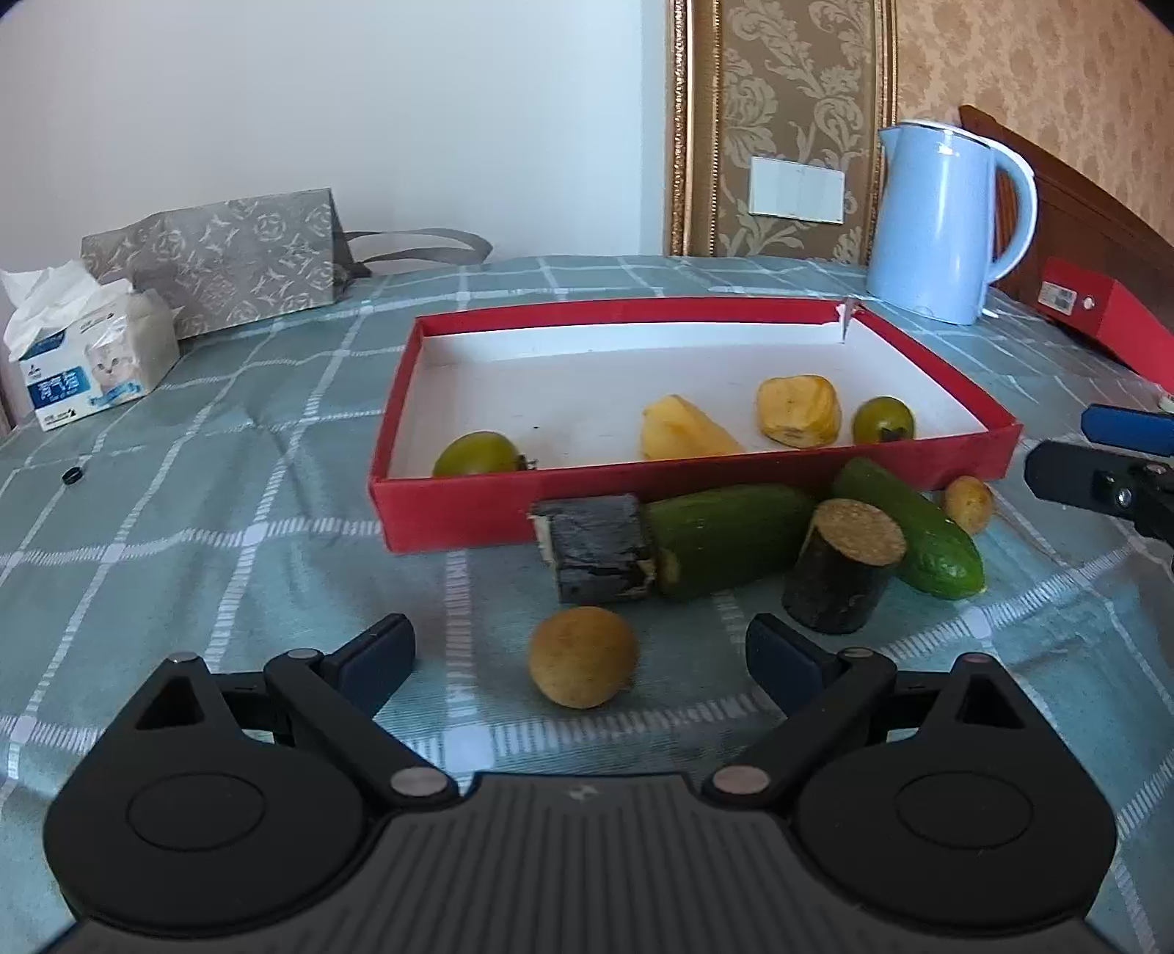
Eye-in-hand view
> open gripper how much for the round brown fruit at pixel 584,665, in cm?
Somewhere near 3.0cm.
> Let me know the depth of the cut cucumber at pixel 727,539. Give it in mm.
Looks like 169mm.
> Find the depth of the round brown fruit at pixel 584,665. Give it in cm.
Roughly 13.9cm from the viewpoint.
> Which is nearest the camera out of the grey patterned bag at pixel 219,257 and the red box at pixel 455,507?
The red box, by the look of it.
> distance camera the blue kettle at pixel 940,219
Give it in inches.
Roughly 18.0in from the viewpoint.
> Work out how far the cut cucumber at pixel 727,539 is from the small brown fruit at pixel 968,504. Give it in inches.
Straight line: 4.9in.
